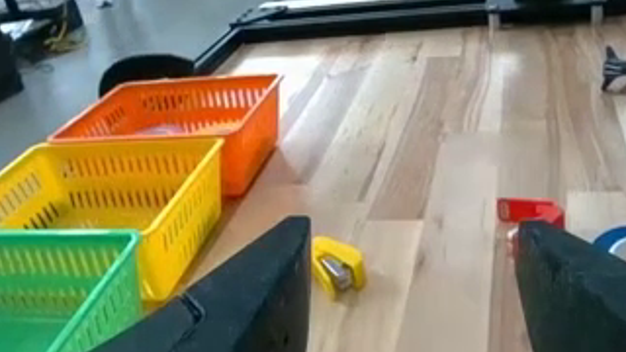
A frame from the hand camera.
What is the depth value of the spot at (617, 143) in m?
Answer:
The distance from the camera to the spot at (617, 143) comes out to 0.44 m.
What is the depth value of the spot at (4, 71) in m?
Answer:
The distance from the camera to the spot at (4, 71) comes out to 3.56 m.
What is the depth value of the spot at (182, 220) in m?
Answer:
The distance from the camera to the spot at (182, 220) comes out to 0.38 m.
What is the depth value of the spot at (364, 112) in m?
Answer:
The distance from the camera to the spot at (364, 112) comes out to 0.56 m.
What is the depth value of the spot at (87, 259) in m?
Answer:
The distance from the camera to the spot at (87, 259) comes out to 0.35 m.
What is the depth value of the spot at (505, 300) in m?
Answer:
The distance from the camera to the spot at (505, 300) comes out to 0.33 m.
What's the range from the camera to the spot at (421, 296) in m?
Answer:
Measured from the camera, the spot at (421, 296) is 0.34 m away.
